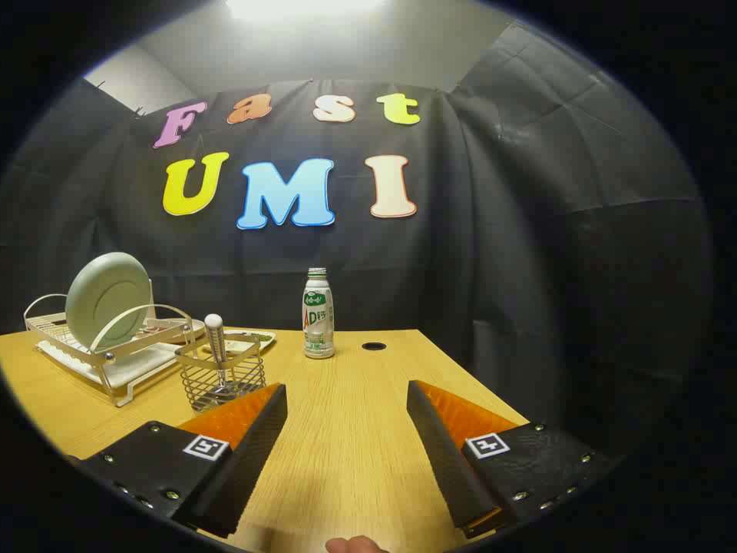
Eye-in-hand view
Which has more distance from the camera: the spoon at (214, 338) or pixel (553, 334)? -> Pixel (553, 334).
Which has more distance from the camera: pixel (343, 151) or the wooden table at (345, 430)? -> Pixel (343, 151).
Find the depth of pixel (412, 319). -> Approx. 834 mm.
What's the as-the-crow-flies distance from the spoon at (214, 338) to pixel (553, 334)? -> Approx. 738 mm.
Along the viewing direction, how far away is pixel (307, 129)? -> Approx. 825 mm.
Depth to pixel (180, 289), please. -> Approx. 726 mm.
